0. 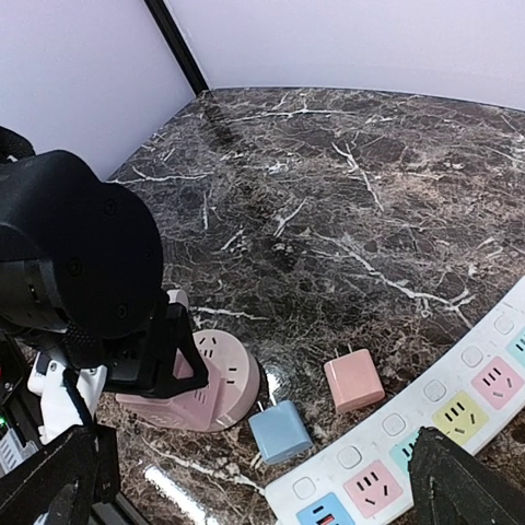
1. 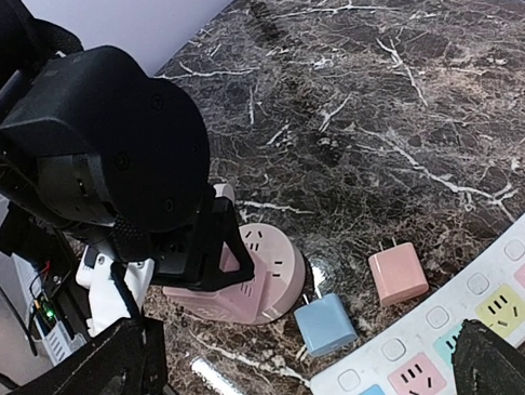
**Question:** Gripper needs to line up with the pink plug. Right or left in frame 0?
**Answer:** right

